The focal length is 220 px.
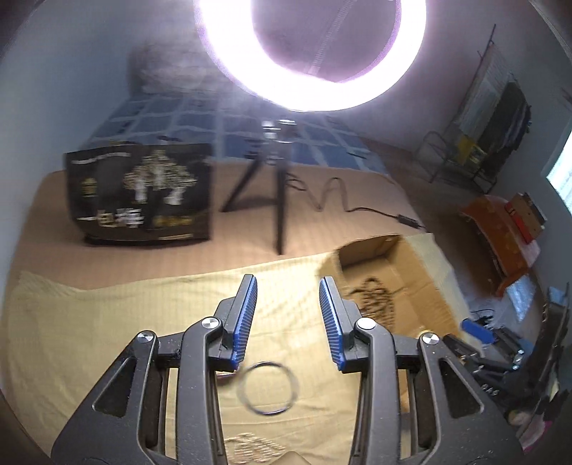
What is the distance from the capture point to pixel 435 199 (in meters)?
1.374

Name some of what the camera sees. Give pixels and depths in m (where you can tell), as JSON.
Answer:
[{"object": "black printed box", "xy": [139, 193], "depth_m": 0.243}, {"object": "black ring", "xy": [267, 387]}, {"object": "glaring white ring light", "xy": [311, 53]}]

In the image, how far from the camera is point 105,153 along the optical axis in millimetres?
202

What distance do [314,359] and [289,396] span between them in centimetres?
6.0

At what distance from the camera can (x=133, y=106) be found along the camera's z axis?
0.627 metres

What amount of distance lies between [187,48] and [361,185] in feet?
2.870

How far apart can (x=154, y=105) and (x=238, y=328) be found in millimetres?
899

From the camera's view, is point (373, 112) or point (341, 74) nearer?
point (341, 74)

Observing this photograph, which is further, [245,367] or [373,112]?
[373,112]

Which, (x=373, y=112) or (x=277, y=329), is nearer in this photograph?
(x=277, y=329)

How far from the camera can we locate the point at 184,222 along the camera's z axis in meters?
0.282

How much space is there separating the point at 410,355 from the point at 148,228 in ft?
1.044

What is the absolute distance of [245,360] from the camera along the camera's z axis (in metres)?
0.227

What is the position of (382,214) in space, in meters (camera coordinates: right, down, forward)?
(0.228, -0.027, 0.488)

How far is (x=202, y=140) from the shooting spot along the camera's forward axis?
1.737 feet

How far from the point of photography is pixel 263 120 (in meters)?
0.705

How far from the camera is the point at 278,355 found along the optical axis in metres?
0.241

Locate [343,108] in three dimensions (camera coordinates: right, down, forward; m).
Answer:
(0.071, -0.148, 0.243)
